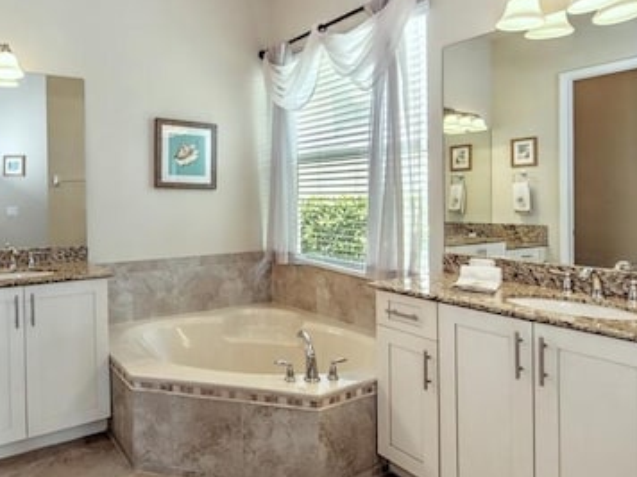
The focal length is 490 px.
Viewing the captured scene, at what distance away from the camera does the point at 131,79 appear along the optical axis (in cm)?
293

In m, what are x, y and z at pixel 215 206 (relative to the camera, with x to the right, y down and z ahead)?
(-0.74, -0.23, 3.39)

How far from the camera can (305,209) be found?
346 centimetres

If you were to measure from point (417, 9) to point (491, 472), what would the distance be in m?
2.12

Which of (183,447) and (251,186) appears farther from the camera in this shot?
(251,186)

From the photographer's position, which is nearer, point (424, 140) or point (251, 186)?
point (424, 140)

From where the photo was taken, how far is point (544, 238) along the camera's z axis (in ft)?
7.58

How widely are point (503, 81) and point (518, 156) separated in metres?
0.35

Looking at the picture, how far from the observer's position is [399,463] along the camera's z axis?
2295 millimetres

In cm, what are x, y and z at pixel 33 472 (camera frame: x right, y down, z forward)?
(-134, 110, 217)

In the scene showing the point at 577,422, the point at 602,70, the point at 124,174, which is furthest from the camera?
the point at 124,174

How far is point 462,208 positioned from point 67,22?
8.13 ft

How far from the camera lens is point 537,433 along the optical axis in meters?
1.84

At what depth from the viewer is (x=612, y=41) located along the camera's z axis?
6.72ft

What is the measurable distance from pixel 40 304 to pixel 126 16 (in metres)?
1.87

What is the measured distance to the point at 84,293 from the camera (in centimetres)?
240

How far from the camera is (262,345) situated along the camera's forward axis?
124 inches

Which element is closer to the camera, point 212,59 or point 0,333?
point 0,333

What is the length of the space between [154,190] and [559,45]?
7.55 feet

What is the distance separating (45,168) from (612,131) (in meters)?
2.77

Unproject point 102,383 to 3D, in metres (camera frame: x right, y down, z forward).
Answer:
(-1.15, 0.77, 2.48)

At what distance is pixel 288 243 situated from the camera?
347cm

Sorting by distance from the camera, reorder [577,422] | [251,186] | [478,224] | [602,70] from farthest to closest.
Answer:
[251,186] → [478,224] → [602,70] → [577,422]
